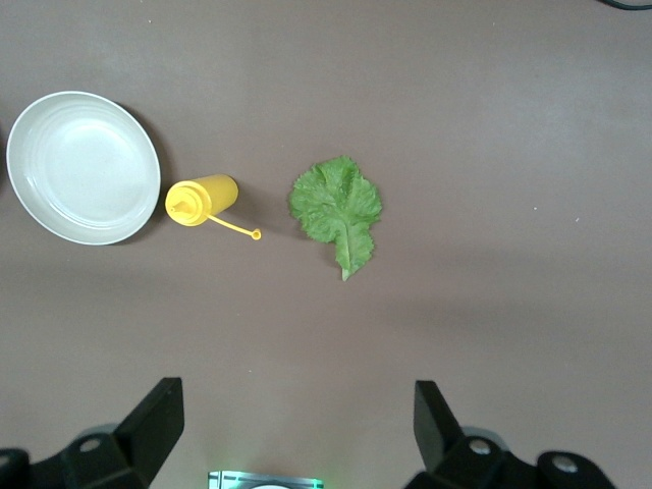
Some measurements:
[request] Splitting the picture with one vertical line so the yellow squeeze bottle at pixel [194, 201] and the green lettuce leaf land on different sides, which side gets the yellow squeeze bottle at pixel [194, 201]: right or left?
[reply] Left.
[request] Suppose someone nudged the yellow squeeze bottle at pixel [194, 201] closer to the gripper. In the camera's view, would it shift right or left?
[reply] Right.
